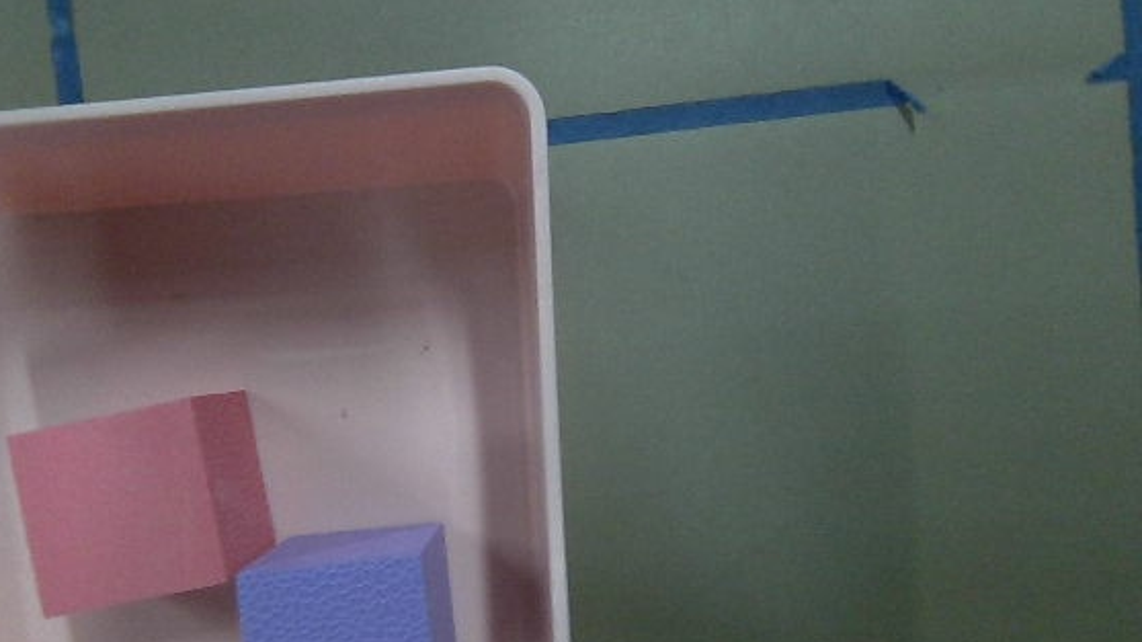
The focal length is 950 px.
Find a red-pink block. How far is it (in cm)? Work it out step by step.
Position in the image: (142, 501)
Endpoints: (25, 527), (262, 478)
Apparent size = sqrt((262 - 25)^2 + (527 - 478)^2) = 242 px
Real size: about 8.1 cm
Depth = focal length * real size / apparent size = 950 * 8.1 / 242 = 31.8 cm
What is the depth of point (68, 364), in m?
0.37
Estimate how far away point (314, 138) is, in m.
0.29
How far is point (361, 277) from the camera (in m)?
0.36
